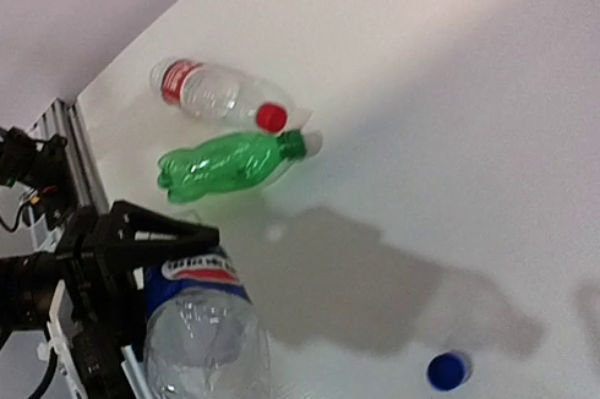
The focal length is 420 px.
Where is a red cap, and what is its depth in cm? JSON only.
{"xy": [272, 116], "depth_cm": 42.5}
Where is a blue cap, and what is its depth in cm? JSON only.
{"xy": [450, 367], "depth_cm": 29.8}
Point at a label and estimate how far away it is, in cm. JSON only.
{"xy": [178, 74], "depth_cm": 49.1}
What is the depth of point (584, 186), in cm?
30.0
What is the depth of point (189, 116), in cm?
54.1
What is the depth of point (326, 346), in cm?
35.7
